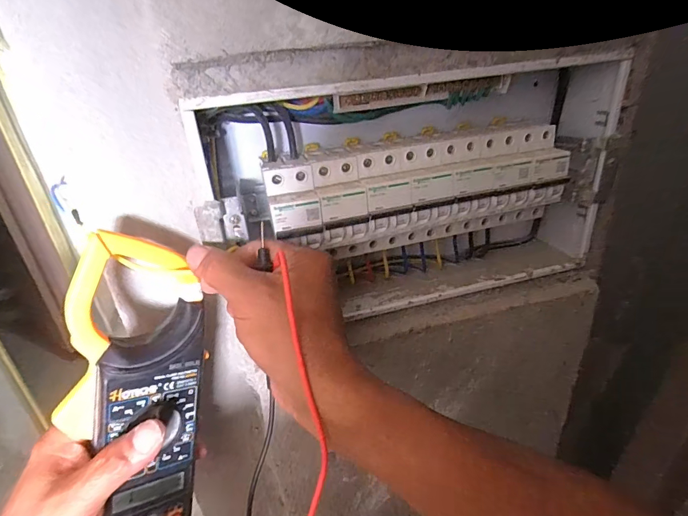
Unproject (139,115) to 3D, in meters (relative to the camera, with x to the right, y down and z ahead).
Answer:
(-0.135, -0.094, 0.262)

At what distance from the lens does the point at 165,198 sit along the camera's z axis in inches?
11.37

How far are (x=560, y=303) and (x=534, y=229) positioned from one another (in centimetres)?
9.6

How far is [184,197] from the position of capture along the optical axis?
0.962 feet

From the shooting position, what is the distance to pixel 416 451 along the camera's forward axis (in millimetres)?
218

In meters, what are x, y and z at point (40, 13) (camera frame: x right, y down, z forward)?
(-0.172, -0.139, 0.226)

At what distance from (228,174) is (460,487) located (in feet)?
0.922

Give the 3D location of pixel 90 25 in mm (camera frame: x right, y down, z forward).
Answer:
(-149, -136, 233)

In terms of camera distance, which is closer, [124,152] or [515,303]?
[124,152]

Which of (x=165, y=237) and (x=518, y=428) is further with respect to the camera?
(x=518, y=428)

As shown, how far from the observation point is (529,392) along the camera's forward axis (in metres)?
0.440

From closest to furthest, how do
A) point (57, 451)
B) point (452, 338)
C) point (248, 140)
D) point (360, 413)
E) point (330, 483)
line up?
point (360, 413) → point (57, 451) → point (248, 140) → point (452, 338) → point (330, 483)

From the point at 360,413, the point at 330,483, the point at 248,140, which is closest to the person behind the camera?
the point at 360,413

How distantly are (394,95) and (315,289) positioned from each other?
0.505ft

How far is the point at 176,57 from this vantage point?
22.1 cm

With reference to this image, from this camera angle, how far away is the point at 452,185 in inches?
12.34

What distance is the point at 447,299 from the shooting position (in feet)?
1.240

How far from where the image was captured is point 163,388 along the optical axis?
27.5 cm

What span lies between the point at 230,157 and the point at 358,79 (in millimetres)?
129

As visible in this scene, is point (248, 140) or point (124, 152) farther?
point (248, 140)

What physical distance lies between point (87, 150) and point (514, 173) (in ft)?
1.038

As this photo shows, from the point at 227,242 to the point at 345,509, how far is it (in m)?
0.326

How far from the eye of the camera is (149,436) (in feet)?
0.829
